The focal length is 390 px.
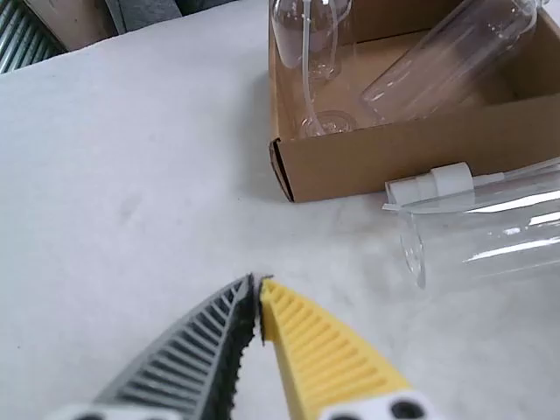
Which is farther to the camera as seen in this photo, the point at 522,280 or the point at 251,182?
the point at 251,182

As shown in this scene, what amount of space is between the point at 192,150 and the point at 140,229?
3.22 inches

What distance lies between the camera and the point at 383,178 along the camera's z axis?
26.4 centimetres

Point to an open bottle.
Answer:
(490, 237)

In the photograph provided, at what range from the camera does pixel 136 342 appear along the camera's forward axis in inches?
9.66

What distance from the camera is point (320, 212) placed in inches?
10.68

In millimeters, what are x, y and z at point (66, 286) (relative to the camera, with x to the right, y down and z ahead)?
(-154, 54, 283)

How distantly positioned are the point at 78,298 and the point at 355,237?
195 millimetres

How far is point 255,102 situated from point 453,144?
0.18 meters

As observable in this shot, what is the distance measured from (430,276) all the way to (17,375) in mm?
264

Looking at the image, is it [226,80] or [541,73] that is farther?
[226,80]

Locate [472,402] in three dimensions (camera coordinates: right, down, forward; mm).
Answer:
(91, 91, 189)

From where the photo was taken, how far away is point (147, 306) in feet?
0.84

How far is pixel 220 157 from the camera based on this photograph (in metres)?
0.32

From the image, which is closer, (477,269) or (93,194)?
(477,269)

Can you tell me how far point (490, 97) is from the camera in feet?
1.05

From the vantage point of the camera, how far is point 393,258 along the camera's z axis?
0.794 ft

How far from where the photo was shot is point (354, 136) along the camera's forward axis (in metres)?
0.24
